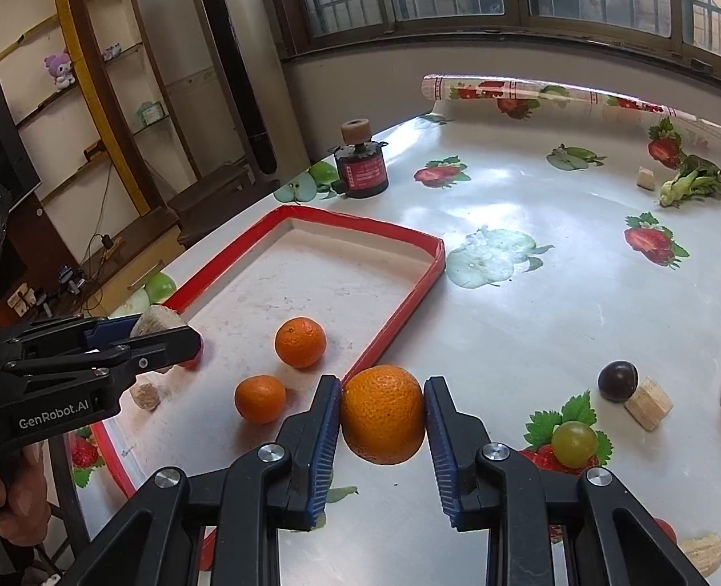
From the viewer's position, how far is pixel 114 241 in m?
1.634

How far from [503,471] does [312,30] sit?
2322mm

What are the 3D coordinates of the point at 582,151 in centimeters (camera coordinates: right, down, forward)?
(32.0, -20.9, 40.9)

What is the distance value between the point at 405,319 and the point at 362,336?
3.5 cm

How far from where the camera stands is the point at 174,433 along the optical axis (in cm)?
22.9

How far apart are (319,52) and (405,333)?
192.1 cm

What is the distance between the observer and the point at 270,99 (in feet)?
5.576

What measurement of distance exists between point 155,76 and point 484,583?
7.017ft

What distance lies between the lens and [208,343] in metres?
0.290

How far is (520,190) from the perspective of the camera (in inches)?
14.19

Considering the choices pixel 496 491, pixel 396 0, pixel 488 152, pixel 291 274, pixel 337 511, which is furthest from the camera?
pixel 396 0

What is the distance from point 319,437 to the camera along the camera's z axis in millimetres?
85

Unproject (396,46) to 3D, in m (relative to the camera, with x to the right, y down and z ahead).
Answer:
(0.145, -1.114, 1.303)

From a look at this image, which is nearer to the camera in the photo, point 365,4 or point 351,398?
point 351,398

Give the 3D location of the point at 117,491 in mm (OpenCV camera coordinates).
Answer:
(-191, 152, 192)

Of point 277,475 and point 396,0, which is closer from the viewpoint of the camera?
point 277,475

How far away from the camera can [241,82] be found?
155.5 cm

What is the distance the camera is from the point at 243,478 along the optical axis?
0.216 feet

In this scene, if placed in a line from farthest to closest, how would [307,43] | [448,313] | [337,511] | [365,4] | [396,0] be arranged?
[307,43] > [365,4] > [396,0] > [448,313] > [337,511]

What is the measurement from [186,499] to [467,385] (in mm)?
186

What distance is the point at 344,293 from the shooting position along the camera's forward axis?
0.973 ft

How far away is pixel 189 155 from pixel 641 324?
7.026 ft
